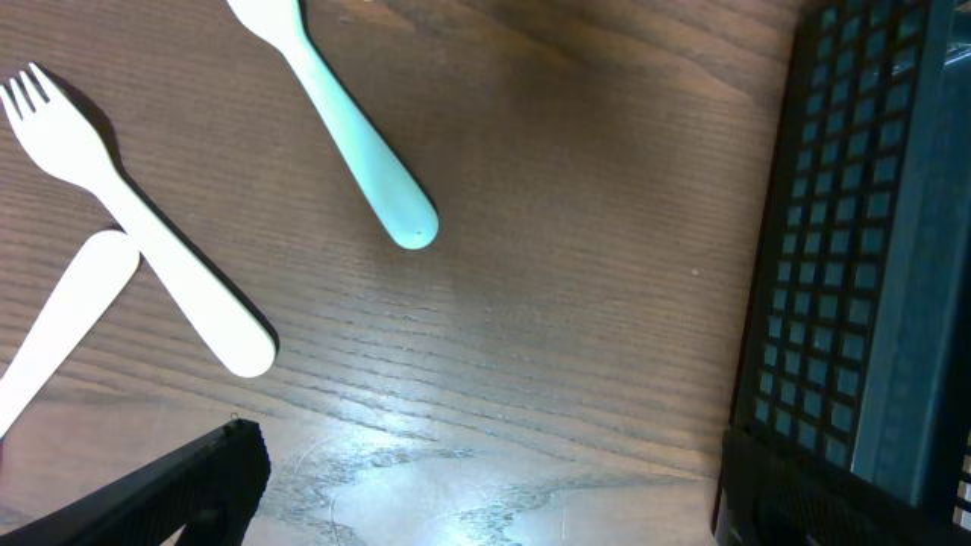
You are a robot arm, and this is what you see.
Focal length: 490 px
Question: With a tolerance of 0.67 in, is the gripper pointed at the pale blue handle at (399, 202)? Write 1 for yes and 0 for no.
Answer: 0

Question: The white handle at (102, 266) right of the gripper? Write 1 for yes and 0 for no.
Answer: 0

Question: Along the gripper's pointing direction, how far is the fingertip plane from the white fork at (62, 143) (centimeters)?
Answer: Looks like 13.3 cm.

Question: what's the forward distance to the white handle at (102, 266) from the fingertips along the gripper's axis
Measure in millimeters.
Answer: 117 mm ahead.

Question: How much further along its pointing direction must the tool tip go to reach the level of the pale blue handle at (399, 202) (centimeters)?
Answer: Still 13.7 cm.

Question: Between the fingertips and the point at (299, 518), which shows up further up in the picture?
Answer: In the picture, the fingertips appear further up.

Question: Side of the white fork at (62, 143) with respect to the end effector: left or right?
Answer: I'd say left.

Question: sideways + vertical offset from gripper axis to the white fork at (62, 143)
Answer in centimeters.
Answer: Move the gripper 17.6 cm left and 3.2 cm up.

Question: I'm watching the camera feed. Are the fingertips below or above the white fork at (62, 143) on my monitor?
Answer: In the shot, the fingertips are below the white fork at (62, 143).

